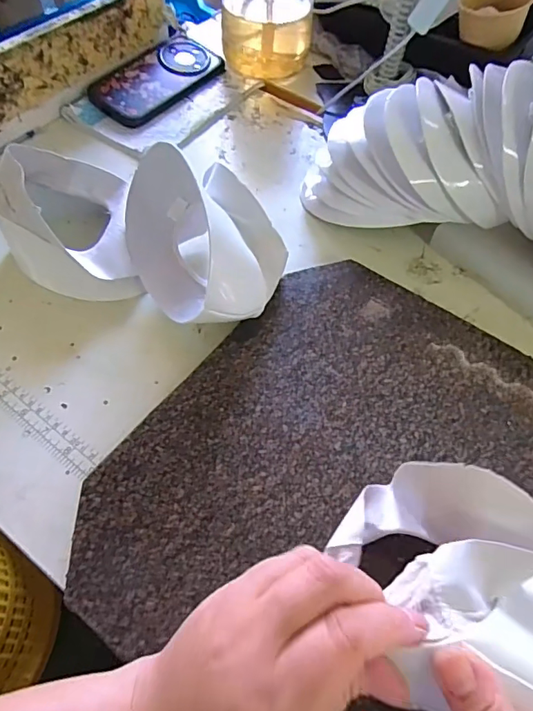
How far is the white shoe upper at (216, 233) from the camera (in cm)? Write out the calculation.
Opposite edges: (177, 148), (177, 323)
True size across the view: about 14.5 cm
Apparent size = 323 - 148 = 175 px
Focal length: about 480 px
Distance from the camera = focal length * true size / apparent size = 480 * 14.5 / 175 = 39.8 cm
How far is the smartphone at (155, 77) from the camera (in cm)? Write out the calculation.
Opposite edges: (104, 114), (206, 48)
True size across the view: about 14.9 cm
Apparent size = sqrt((206 - 104)^2 + (114 - 48)^2) = 121 px
Distance from the camera = focal length * true size / apparent size = 480 * 14.9 / 121 = 59.1 cm
